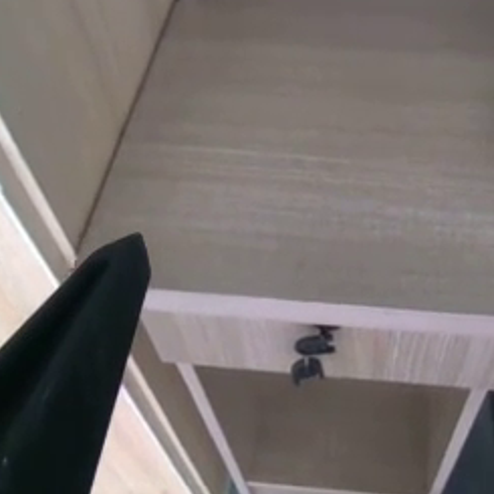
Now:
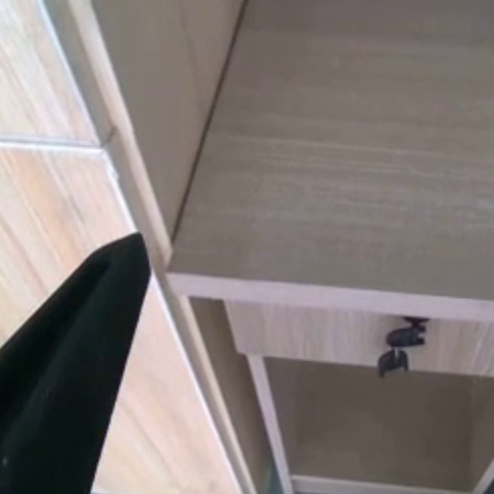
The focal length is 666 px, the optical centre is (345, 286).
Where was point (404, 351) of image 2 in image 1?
[316, 359]
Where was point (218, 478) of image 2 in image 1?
[168, 485]
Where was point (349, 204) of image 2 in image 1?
[258, 212]
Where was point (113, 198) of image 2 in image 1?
[2, 209]
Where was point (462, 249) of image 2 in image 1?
[368, 255]
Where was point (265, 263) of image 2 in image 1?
[168, 271]
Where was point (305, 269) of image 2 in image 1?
[207, 277]
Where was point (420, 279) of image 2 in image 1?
[322, 286]
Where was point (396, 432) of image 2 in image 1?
[353, 438]
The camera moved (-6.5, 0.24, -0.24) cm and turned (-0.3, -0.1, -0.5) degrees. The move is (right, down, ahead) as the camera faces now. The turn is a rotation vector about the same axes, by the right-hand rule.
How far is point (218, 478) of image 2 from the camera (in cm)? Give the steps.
In image 1: (168, 485)
Lens distortion: small
Without the rotation = (168, 485) rotated by (0.3, 0.1, 0.5) degrees = (168, 480)
Shift in x = 168 − 218 = -50 px
Pixels from centre = 168 − 345 = -177 px
Depth = (focal length × move right − pixels from centre × move ahead) / shift = (666 × (-6.5) − (-177) × (-0.24)) / (-50) = (-4329 − 42.48) / (-50) = -4371.48 / (-50) = 87.4 cm
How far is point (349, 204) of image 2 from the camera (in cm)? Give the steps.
In image 1: (258, 212)
Lens distortion: small
Without the rotation = (258, 212) rotated by (0.3, 0.1, 0.5) degrees = (260, 208)
Shift in x = 260 − 349 = -89 px
Pixels from centre = 260 − 345 = -85 px
Depth = (focal length × move right − pixels from centre × move ahead) / shift = (666 × (-6.5) − (-85) × (-0.24)) / (-89) = (-4329 − 20.4) / (-89) = -4349.4 / (-89) = 48.9 cm
